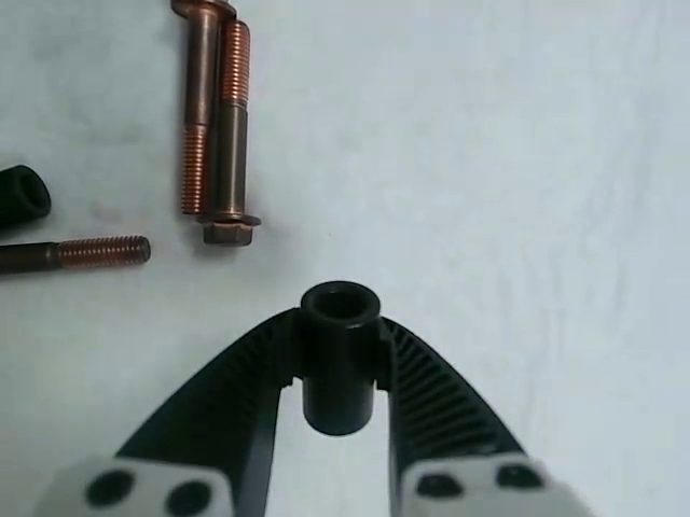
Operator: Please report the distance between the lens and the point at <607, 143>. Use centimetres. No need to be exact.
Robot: 17 cm from the camera.
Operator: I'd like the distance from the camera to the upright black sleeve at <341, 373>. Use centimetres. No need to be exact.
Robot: That's 12 cm.
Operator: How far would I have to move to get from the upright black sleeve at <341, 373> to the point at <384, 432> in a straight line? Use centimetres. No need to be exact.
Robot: 6 cm
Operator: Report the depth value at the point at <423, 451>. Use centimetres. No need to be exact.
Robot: Its depth is about 8 cm.
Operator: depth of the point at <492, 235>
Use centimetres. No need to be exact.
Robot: Somewhere near 17 cm.
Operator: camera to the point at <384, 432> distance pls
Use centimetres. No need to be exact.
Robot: The depth is 17 cm.
